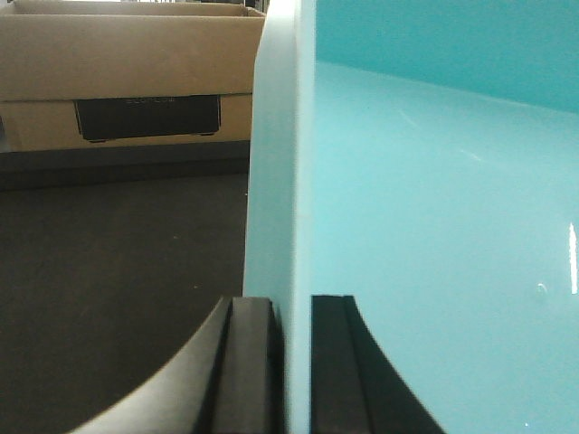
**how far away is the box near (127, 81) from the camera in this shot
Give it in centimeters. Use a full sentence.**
From the lens, the box near (127, 81) is about 77.5 centimeters away.

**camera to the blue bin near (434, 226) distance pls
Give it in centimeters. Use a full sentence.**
The blue bin near (434, 226) is at a depth of 22.0 centimeters.

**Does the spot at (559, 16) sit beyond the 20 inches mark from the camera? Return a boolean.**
false

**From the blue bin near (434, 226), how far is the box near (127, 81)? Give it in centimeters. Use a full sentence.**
A straight line from the blue bin near (434, 226) to the box near (127, 81) would be 68.5 centimeters long.

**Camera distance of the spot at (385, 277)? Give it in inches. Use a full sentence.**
The range from the camera to the spot at (385, 277) is 7.9 inches.

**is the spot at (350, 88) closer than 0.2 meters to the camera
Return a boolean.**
false

